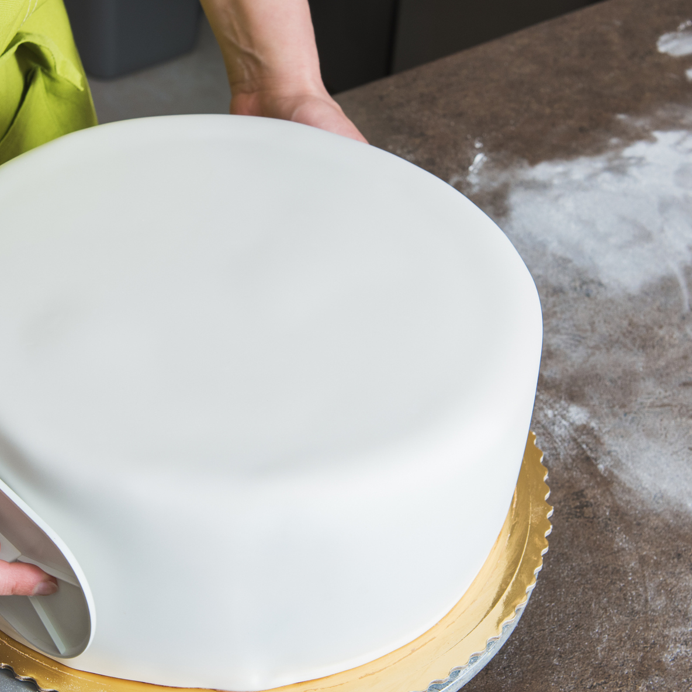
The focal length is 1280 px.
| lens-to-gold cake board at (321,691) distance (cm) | 67.5 |
